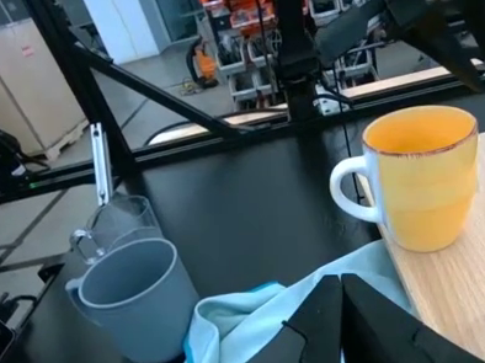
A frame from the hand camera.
Q1. Which piece, left or right, would the grey-blue mug near (145, 307) land in if the picture were sliced top to bottom at a point between the white handle near (351, 165) and the grey-blue mug near (145, 307)?
A1. Left

Q2. Suppose someone exchanges the positions of the grey-blue mug near (145, 307) and the orange mug near (416, 163); where would the grey-blue mug near (145, 307) sit relative to the orange mug near (416, 163) in the photo, left or right?
A2. Right

Q3. For someone looking through this camera's viewfinder, is the white handle near (351, 165) on their left or right?
A3. Right

Q4. Turned upside down by a half turn, would the image show the orange mug near (416, 163) in its right half?
A4. No

